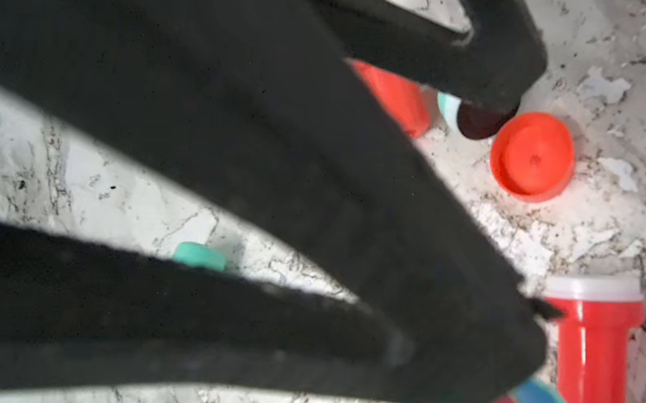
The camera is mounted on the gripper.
Which is closer to where the photo was taken from, pixel (621, 247) or pixel (470, 150)?
Options: pixel (621, 247) | pixel (470, 150)
pixel (621, 247)
Pixel (553, 227) — depth?
Options: 33.6 cm | 16.1 cm
16.1 cm
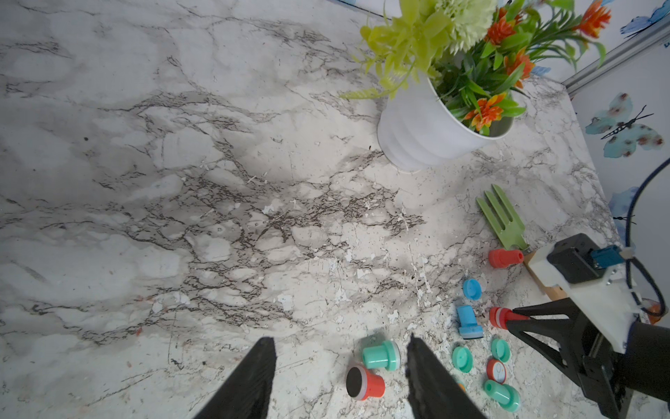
Which is closer to where the photo was taken from, pixel (151, 66) or pixel (436, 193)?
Options: pixel (436, 193) | pixel (151, 66)
pixel (151, 66)
Pixel (544, 81) — depth?
Options: 56.8 cm | 399.3 cm | 208.4 cm | 108.8 cm
56.8 cm
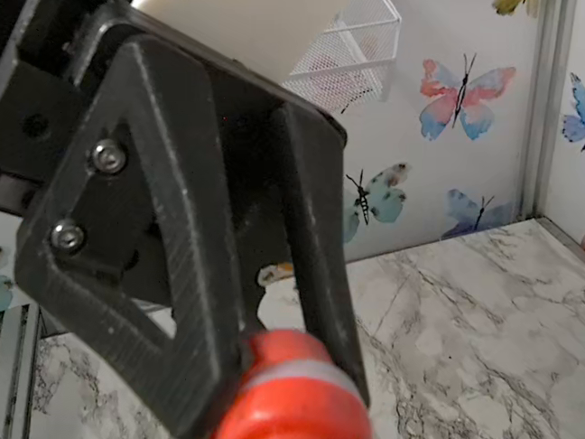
Which is closer to where the photo was taken from, pixel (131, 77) or pixel (424, 356)?
Options: pixel (131, 77) | pixel (424, 356)
pixel (131, 77)
Pixel (504, 411) — depth?
Options: 64.6 cm | 40.1 cm | 167.2 cm | 103.9 cm
64.6 cm
